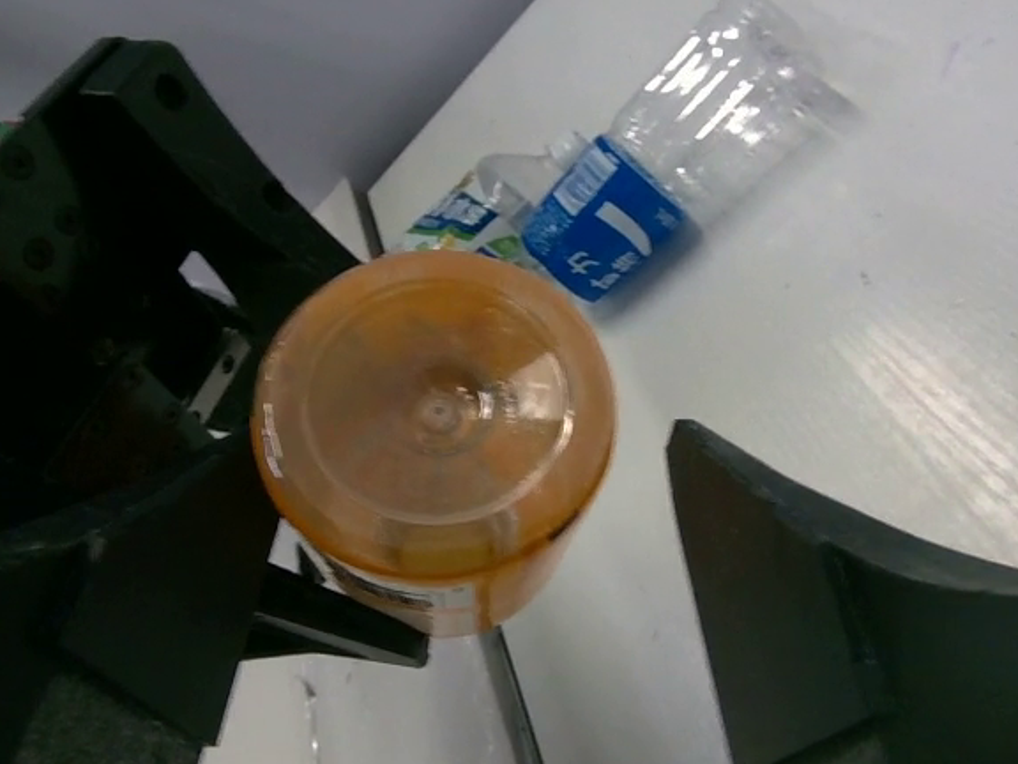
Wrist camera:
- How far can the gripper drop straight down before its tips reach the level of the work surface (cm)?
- About 18.0 cm
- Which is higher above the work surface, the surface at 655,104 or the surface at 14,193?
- The surface at 14,193
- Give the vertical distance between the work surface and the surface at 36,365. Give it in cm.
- About 25.0 cm
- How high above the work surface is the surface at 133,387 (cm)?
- About 23.0 cm
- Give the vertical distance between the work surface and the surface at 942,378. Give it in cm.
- About 0.0 cm
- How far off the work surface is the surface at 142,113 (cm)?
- About 25.7 cm
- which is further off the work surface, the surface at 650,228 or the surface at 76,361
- The surface at 76,361
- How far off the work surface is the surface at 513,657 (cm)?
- About 0.0 cm
